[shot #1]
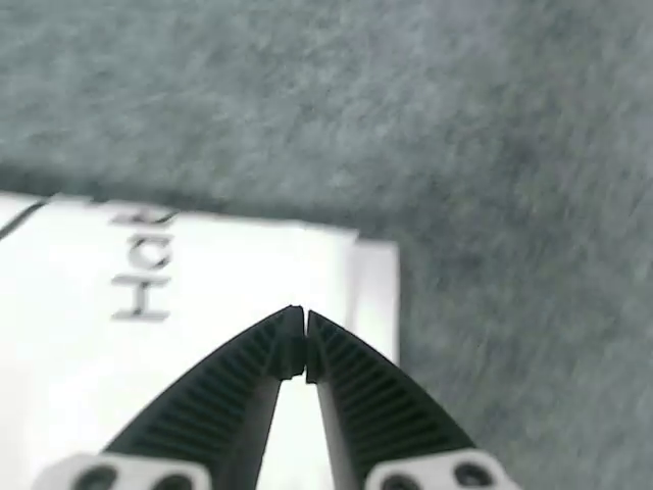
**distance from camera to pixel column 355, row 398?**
9.5 cm

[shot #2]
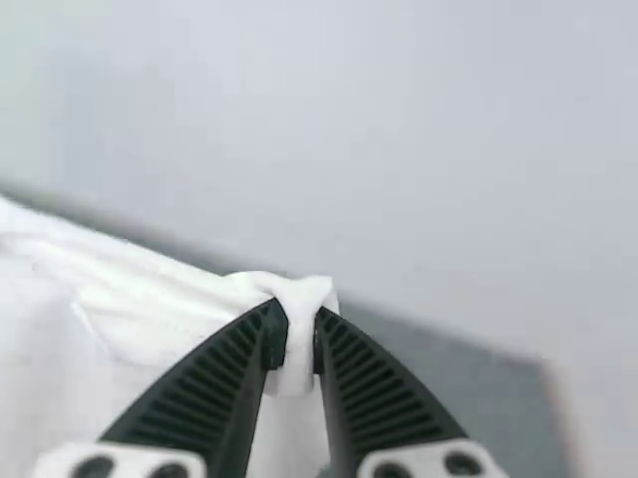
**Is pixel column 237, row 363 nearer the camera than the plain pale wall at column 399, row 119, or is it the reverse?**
pixel column 237, row 363

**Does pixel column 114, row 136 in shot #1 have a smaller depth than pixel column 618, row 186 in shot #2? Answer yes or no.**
yes

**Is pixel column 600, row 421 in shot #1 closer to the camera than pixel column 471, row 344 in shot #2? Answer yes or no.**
yes

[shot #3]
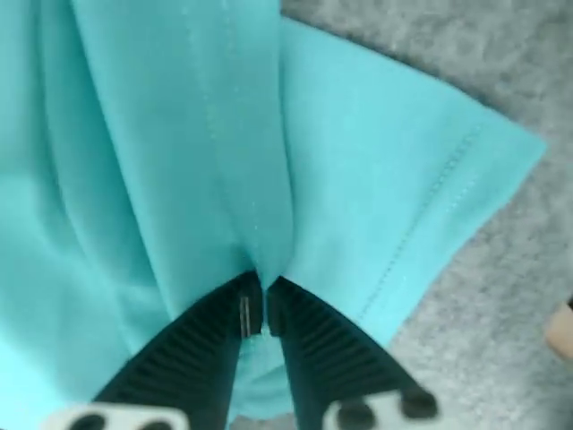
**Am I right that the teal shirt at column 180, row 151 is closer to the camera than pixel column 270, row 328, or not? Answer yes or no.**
yes

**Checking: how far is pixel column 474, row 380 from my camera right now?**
16.3 cm

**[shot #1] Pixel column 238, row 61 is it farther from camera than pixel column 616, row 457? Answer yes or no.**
no

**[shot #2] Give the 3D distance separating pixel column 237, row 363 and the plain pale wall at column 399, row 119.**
30.3 cm

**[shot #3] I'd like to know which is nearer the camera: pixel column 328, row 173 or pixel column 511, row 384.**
pixel column 328, row 173

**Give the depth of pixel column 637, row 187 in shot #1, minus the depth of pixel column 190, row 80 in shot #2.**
-17.4 cm

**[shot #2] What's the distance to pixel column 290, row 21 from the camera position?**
32.4 cm

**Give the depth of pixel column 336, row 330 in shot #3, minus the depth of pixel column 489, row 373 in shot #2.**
-45.1 cm

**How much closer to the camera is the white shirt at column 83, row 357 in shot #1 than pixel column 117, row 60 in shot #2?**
18.9 cm

